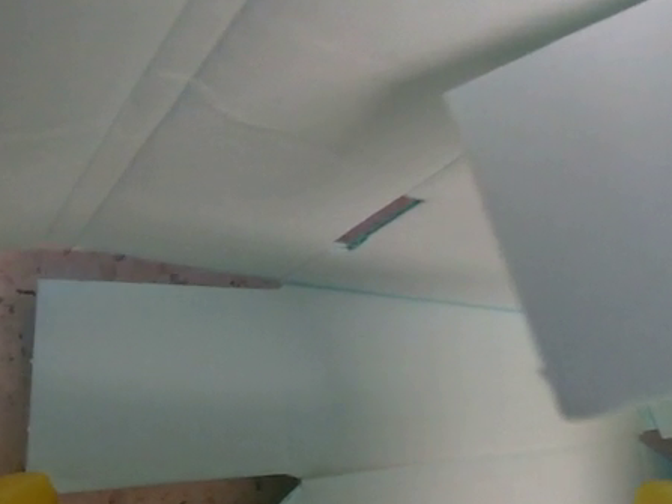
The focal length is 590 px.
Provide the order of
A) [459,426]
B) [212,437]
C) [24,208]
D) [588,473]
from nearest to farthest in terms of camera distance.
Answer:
[24,208]
[212,437]
[459,426]
[588,473]

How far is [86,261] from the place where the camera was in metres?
0.116

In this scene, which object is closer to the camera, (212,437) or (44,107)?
(44,107)

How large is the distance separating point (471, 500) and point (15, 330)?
11.4 centimetres

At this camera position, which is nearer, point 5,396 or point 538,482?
point 5,396

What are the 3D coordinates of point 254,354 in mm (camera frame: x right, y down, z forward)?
(-18, 22, 127)

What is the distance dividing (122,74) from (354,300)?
8.8 cm

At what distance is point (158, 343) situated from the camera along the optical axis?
4.60 inches

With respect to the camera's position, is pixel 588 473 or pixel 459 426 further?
pixel 588 473

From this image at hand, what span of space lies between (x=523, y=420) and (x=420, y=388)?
39 mm

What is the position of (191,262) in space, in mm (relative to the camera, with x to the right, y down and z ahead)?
(-31, 2, 124)

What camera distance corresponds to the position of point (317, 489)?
12.5cm

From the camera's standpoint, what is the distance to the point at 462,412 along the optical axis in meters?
0.154

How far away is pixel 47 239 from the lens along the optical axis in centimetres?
10.9

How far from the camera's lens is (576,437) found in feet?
0.577

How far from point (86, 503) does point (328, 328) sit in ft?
0.208

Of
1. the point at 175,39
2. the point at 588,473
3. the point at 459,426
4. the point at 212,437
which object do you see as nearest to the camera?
the point at 175,39

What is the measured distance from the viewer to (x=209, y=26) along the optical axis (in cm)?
6.4

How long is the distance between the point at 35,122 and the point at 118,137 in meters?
0.010

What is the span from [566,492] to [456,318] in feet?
0.205

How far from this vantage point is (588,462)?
176 millimetres

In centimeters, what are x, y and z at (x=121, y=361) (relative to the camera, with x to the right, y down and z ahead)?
(-4.2, 2.1, 11.2)

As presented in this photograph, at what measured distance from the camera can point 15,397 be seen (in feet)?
0.335
